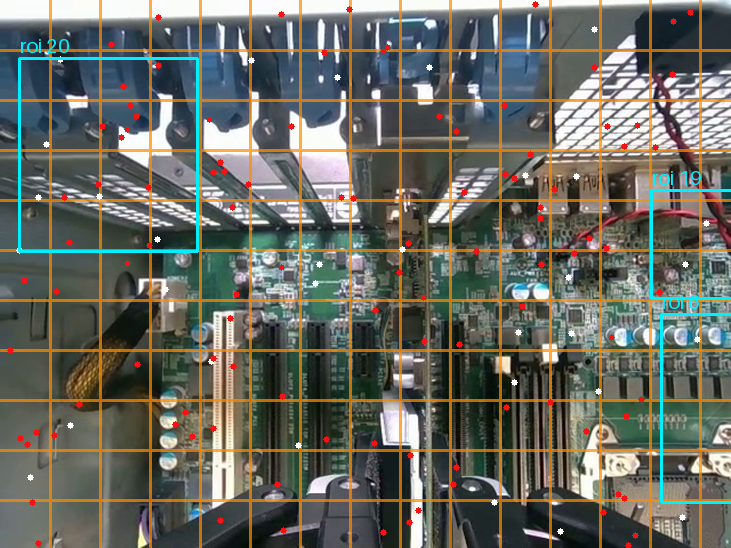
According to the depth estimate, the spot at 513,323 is 208 mm from the camera.
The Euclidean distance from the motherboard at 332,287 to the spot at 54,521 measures 135 mm.
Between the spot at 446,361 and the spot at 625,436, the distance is 89 mm.
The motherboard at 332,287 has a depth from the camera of 212 mm.
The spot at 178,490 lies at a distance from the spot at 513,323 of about 171 mm.
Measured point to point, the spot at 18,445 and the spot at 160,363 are 76 mm apart.
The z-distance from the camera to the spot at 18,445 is 137 mm.
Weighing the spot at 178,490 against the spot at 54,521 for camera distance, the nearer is the spot at 54,521.
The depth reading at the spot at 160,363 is 211 mm.
